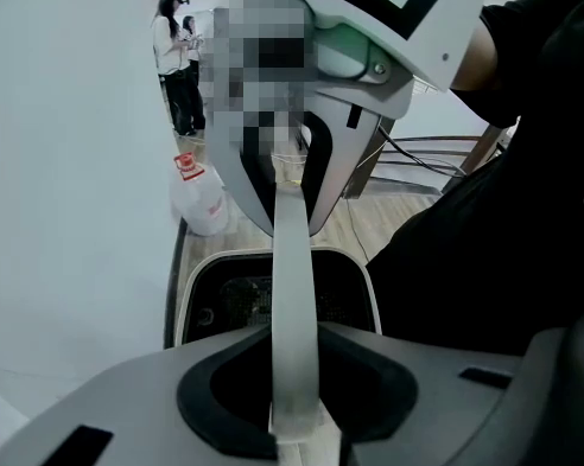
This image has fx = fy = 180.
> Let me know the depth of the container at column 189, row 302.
The camera is separated from the container at column 189, row 302 by 236 millimetres.
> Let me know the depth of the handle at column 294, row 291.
The camera is separated from the handle at column 294, row 291 by 96 millimetres.
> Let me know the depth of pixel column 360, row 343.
The camera is separated from pixel column 360, row 343 by 62 millimetres.
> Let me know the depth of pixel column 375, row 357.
The camera is separated from pixel column 375, row 357 by 52 millimetres.
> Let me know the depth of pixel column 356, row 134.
The camera is separated from pixel column 356, row 134 by 91 millimetres.
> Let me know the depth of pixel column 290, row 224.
The camera is separated from pixel column 290, row 224 by 117 millimetres.
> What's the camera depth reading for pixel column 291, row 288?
Pixel column 291, row 288 appears at a camera distance of 97 millimetres.
